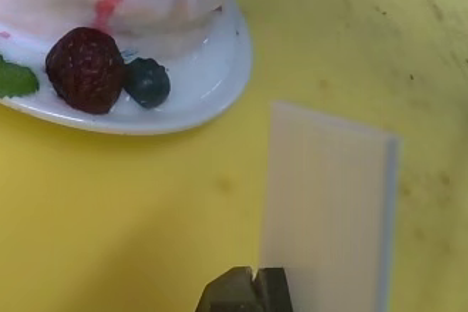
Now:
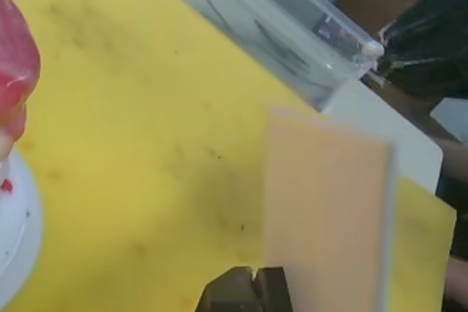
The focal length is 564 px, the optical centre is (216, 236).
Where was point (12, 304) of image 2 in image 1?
[228, 111]
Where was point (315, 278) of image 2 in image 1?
on the gripper
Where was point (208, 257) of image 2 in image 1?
[384, 100]
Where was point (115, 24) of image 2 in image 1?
out of view
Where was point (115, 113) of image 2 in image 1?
out of view
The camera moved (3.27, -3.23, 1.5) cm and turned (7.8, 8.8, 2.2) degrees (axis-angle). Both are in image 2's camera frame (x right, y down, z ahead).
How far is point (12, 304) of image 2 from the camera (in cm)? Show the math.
Match in image 1: (228, 111)
Lens distortion: small
Without the rotation = (228, 111) rotated by (-7.8, -8.8, -2.2) degrees = (138, 190)
Shift in x = 138 - 12 = 126 px
Pixels from centre = 138 - 216 = -78 px
Depth = (focal length * move right - pixels from centre * move ahead) / shift = (564 * 3.27 - (-78) * 1.5) / 126 = (1844.28 - (-117)) / 126 = 1961.28 / 126 = 15.6 cm
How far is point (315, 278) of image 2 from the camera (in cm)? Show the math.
Match in image 1: it moves with the camera, so can't triangulate
Depth ~ 6.5 cm
